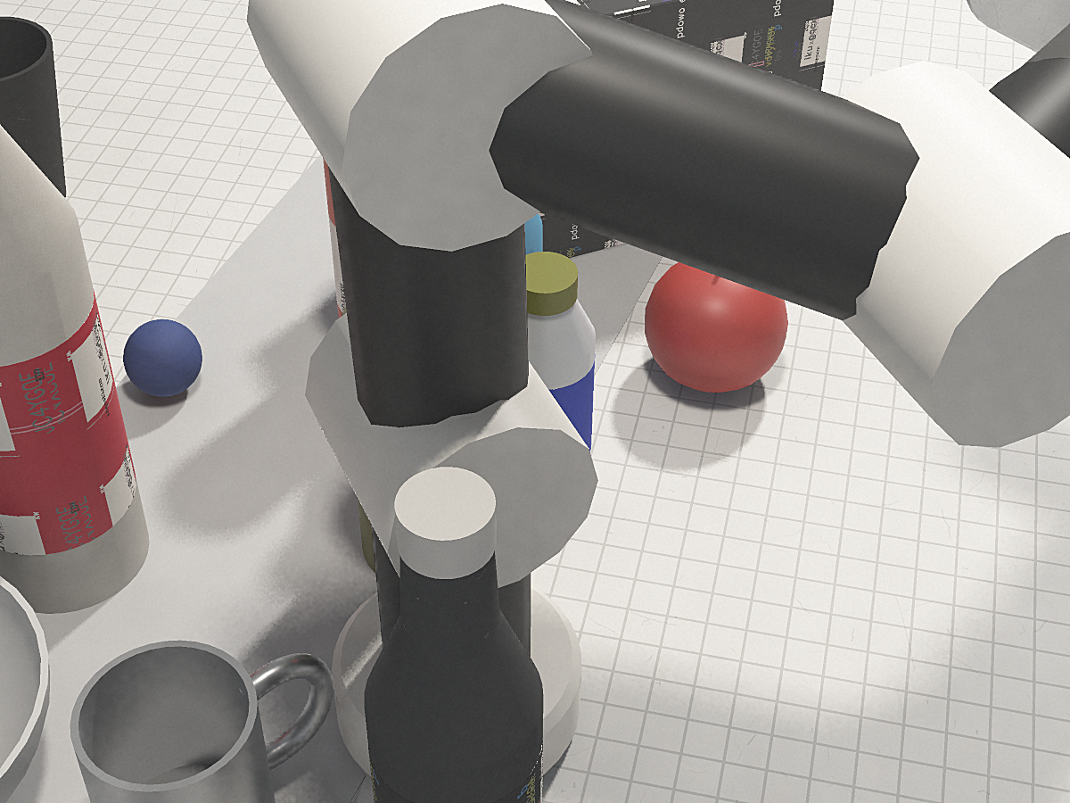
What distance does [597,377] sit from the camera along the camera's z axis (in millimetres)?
877

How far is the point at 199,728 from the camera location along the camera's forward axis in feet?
2.22

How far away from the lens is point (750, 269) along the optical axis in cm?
48.4

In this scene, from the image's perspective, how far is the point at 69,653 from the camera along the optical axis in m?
0.74

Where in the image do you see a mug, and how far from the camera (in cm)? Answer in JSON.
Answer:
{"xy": [189, 724], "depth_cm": 67.5}

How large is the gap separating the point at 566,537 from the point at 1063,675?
267 mm

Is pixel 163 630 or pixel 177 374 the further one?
pixel 177 374

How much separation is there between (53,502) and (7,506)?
1.9 centimetres

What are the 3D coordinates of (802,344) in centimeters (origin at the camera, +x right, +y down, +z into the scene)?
(14.5, -3.1, 89.7)

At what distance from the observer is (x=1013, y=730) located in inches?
28.12

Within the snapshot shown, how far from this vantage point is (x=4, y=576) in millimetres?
747

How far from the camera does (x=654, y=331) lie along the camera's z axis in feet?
2.77

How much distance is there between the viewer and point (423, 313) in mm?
528

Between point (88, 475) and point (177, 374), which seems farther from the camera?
point (177, 374)

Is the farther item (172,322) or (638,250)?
(638,250)

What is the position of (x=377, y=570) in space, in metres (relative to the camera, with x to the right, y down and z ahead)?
(-0.061, 0.066, 0.646)

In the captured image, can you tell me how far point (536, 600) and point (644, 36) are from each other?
1.008ft

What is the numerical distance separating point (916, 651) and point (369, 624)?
0.802 ft

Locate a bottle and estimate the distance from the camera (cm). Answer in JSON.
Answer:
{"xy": [452, 660], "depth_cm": 51.8}
